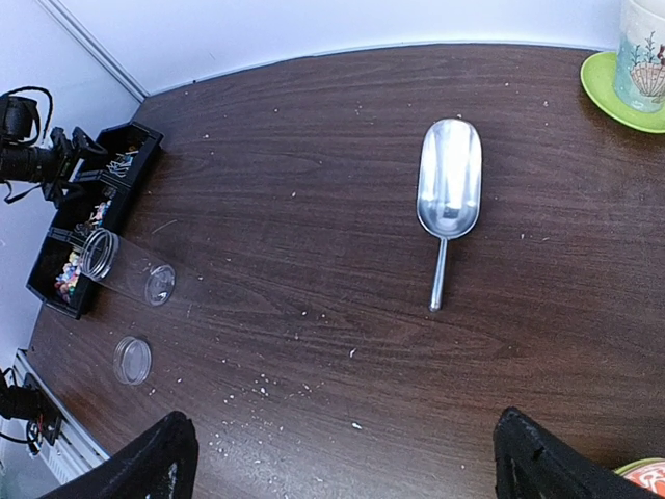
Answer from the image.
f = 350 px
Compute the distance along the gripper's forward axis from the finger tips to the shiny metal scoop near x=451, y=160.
Approx. 24.7 cm

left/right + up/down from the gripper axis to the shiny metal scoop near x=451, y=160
Right by 10.1 cm; up by 3.7 cm

